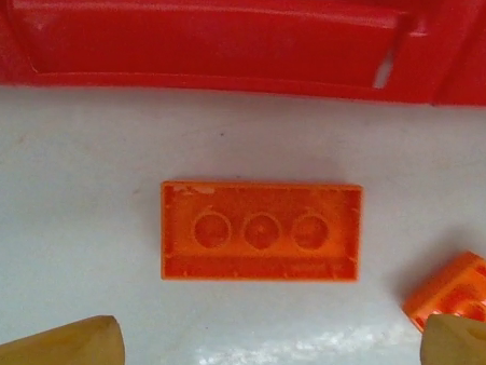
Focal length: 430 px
Question: Which side of the image would the red tray @ (x=210, y=29) move toward on its way to the small orange brick @ (x=458, y=294), the left or the right?
Answer: right

Question: Looking at the photo, should the gripper move up or down to increase its distance from the red tray @ (x=210, y=29)?
Answer: down

Question: To land on the red tray @ (x=210, y=29), should the small orange brick @ (x=458, y=294) move up or down on screen?
Answer: up

Question: If the gripper travels 0.1 m the way it's pointing, do its fingertips stop short of the point level with the small orange brick @ (x=458, y=294)?
Answer: no

